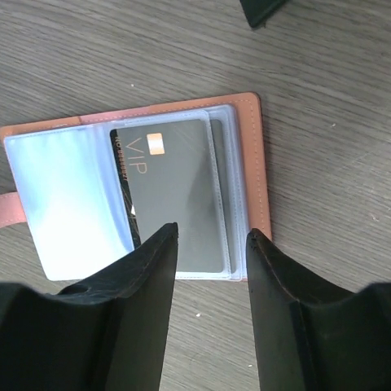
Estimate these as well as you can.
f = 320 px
Input: distance the dark grey card located at (175, 192) and the spot at (375, 305)
[A] 22.8 cm [B] 36.1 cm [C] 9.0 cm [D] 14.3 cm
Output: [D] 14.3 cm
Input: What is the depth value of the spot at (245, 351)?
[A] 33.5 cm [B] 88.1 cm [C] 20.6 cm [D] 54.3 cm
Output: [C] 20.6 cm
Input: Length of the straight line joining the spot at (261, 142) and the spot at (244, 378)?
[A] 9.9 cm [B] 16.0 cm
Output: [B] 16.0 cm
Input: Going by depth from the camera, is the dark grey card located at (175, 192) the nearer one relative to the spot at (244, 378)?
[A] No [B] Yes
Output: [B] Yes
Input: Is the spot at (131, 203) nearer the camera than the spot at (265, 114), or is it the reverse?
[A] the spot at (131, 203) [B] the spot at (265, 114)
Output: [B] the spot at (265, 114)
Input: Less than 40 cm from the camera: is that where the spot at (174, 51) is?
[A] Yes [B] No
Output: [A] Yes
Input: Which is closest to the camera between the spot at (375, 305) and the spot at (261, 142)?
[A] the spot at (261, 142) [B] the spot at (375, 305)
Output: [B] the spot at (375, 305)
Input: What's the length of the vector from the spot at (265, 114) to the spot at (131, 203)?
[A] 8.8 cm [B] 5.1 cm
Output: [A] 8.8 cm
